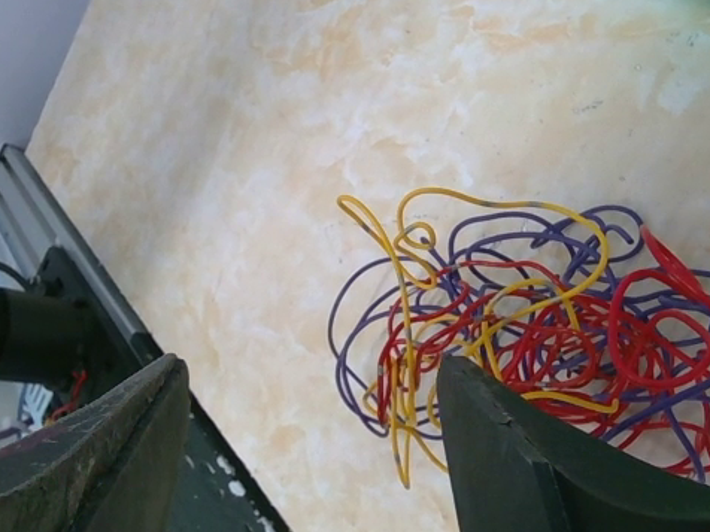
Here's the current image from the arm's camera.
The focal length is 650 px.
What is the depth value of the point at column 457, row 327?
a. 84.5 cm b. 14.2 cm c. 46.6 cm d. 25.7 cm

d

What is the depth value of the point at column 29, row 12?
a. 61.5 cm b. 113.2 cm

a

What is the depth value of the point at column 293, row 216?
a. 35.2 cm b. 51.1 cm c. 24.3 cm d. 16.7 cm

a

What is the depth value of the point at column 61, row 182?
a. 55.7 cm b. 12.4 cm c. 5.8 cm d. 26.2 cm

a

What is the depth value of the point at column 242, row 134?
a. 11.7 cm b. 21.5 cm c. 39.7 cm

c

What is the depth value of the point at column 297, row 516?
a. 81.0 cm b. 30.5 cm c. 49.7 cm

b

